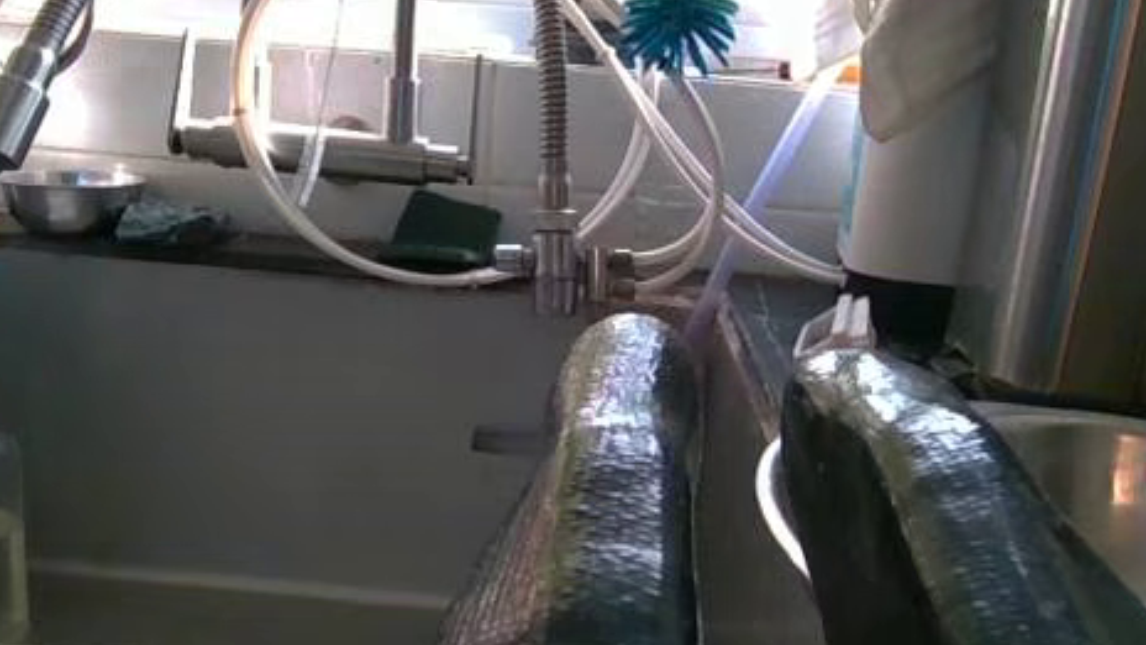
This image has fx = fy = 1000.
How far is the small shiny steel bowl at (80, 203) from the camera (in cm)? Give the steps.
Actual span ≈ 7.1 cm
Edges: (8, 203), (129, 203)
Apparent span = 129 − 8 = 121 px
Depth = focal length × actual span ÷ apparent span = 1000 × 7.1 ÷ 121 = 58.7 cm
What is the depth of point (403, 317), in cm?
61.0
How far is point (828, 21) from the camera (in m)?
0.61
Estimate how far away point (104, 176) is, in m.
0.63
